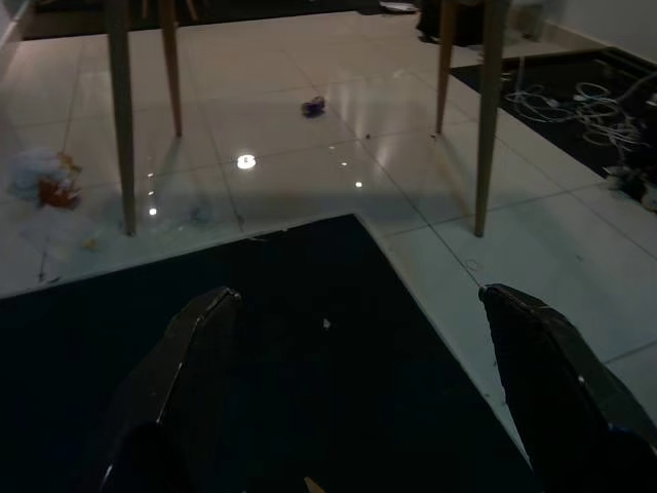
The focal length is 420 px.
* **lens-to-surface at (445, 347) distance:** 35 inches
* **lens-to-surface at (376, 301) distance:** 39 inches
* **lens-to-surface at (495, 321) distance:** 4 inches
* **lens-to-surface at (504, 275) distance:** 41 inches
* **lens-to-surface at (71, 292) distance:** 38 inches
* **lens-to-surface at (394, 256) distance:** 43 inches
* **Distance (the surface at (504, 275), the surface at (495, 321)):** 40 inches
